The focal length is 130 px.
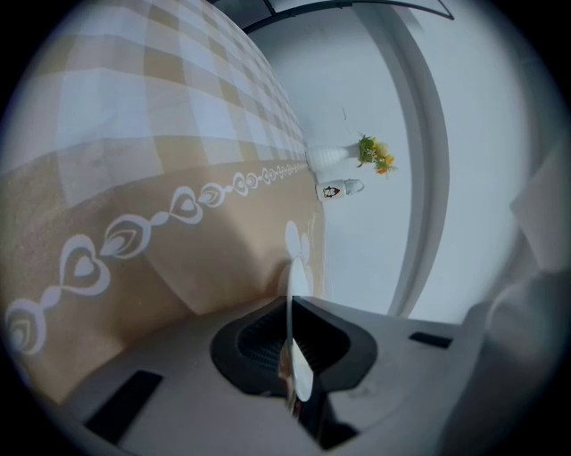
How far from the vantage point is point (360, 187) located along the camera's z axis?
501 millimetres

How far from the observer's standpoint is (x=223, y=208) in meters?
0.082

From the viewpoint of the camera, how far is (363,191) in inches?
24.81

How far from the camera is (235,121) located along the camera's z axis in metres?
0.100

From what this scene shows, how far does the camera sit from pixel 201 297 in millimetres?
58

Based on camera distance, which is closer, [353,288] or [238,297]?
[238,297]

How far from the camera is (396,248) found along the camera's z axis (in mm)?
705

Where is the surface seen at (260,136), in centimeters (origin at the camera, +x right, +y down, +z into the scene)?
(-3.1, -11.2, 14.4)

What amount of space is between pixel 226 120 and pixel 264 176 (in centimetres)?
6.7

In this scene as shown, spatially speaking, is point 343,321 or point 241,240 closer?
point 343,321

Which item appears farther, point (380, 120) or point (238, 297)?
point (380, 120)

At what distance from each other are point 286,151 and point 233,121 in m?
0.156

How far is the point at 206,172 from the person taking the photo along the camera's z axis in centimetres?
7.1

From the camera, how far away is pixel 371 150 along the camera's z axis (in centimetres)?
35.4

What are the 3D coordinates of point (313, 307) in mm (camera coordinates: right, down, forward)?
(19, 55, 83)

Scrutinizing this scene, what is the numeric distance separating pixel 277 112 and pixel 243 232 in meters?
0.270

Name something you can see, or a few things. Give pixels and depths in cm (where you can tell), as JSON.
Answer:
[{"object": "vase", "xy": [332, 158], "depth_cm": 41.8}, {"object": "plate", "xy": [302, 375]}]

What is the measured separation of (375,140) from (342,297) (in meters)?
1.071
